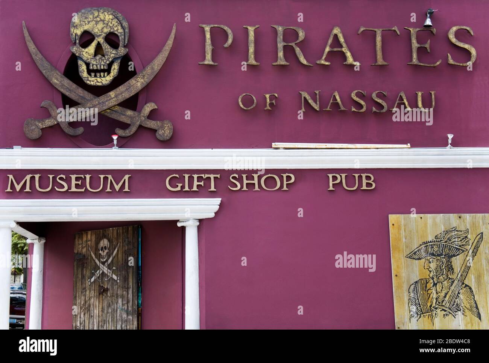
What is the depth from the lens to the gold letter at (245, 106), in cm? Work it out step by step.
Edge pixels: (237, 101), (257, 101)
True size across the line of sight ≈ 33.3 cm
Size in the image = 257 - 237 = 20 px
Focal length ≈ 560 px
Depth = focal length · true size / size in the image = 560 · 33.3 / 20 = 932.4 cm
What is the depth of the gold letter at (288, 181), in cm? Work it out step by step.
Edge pixels: (287, 173), (287, 190)
True size across the line of sight ≈ 29.3 cm
Size in the image = 190 - 173 = 17 px
Depth = focal length · true size / size in the image = 560 · 29.3 / 17 = 965.2 cm
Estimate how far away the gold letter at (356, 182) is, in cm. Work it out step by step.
Edge pixels: (340, 175), (359, 175)
True size across the line of sight ≈ 33.8 cm
Size in the image = 359 - 340 = 19 px
Depth = focal length · true size / size in the image = 560 · 33.8 / 19 = 996.2 cm
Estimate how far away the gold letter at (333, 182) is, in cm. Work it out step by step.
Edge pixels: (333, 173), (333, 190)
True size across the line of sight ≈ 29.0 cm
Size in the image = 190 - 173 = 17 px
Depth = focal length · true size / size in the image = 560 · 29.0 / 17 = 955.3 cm
